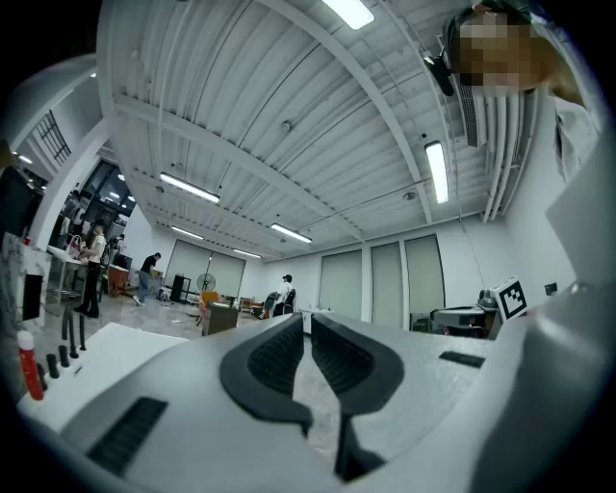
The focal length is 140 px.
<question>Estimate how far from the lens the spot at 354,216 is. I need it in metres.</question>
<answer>Depth: 3.200 metres.</answer>
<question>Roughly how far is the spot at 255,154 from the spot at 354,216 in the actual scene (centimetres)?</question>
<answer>Close to 237.1 centimetres.</answer>
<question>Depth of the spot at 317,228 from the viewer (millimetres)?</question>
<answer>Its depth is about 3990 millimetres.</answer>
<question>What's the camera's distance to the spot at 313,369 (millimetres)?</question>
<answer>1864 millimetres.</answer>
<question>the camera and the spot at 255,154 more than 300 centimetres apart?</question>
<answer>nope</answer>
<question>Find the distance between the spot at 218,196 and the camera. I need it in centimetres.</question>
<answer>Roughly 237.5 centimetres from the viewpoint.</answer>
